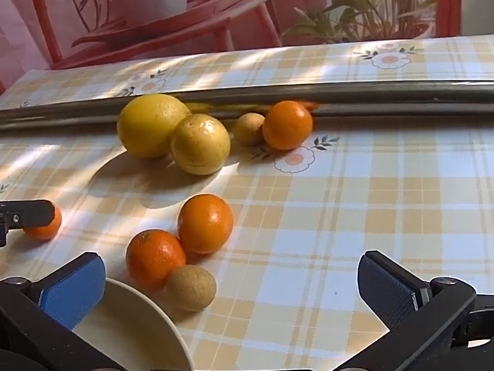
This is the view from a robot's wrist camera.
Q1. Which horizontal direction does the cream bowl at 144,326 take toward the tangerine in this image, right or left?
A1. Right.

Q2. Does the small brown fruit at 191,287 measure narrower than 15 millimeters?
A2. No.

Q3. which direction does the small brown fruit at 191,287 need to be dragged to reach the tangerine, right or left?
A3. Right.

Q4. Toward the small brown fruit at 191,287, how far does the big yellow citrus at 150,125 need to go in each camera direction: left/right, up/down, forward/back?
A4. Right by 42 millimeters, down by 95 millimeters, back by 104 millimeters.

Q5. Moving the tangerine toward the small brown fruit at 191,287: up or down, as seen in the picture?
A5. Down.

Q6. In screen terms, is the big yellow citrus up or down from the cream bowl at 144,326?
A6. Up.

